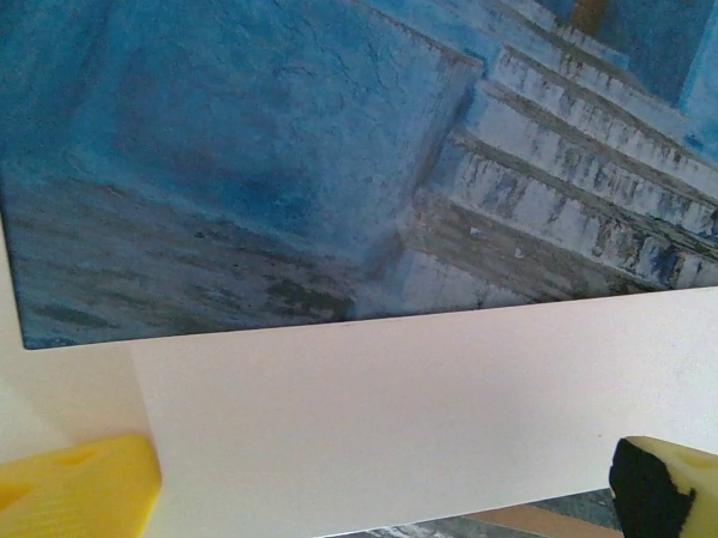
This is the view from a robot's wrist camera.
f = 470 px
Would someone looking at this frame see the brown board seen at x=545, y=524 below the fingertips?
yes
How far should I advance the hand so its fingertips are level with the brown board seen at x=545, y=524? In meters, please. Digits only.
0.013
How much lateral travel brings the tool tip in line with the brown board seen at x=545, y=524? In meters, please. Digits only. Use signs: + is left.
-0.043
